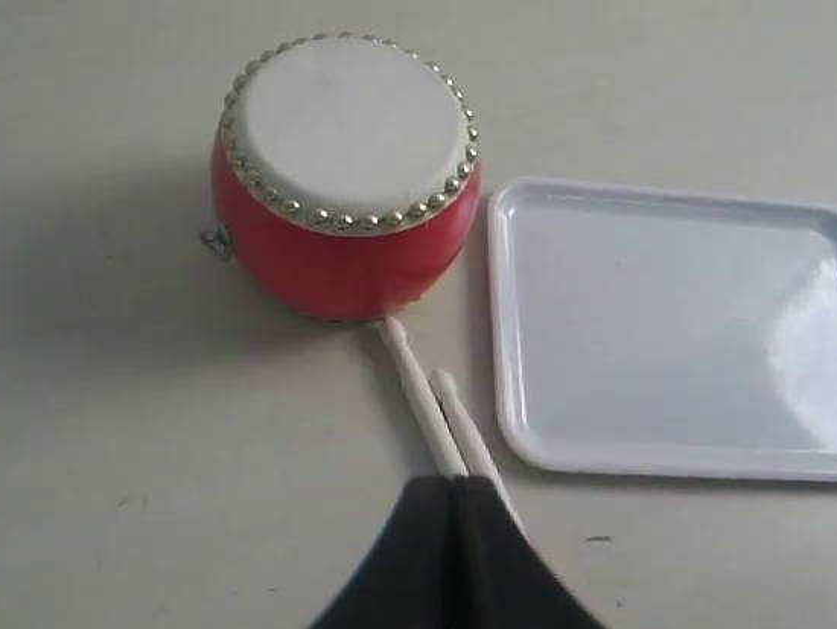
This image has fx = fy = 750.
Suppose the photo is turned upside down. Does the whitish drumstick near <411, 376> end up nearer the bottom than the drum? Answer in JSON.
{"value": "no"}
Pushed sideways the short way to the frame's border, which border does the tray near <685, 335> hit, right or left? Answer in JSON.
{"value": "right"}
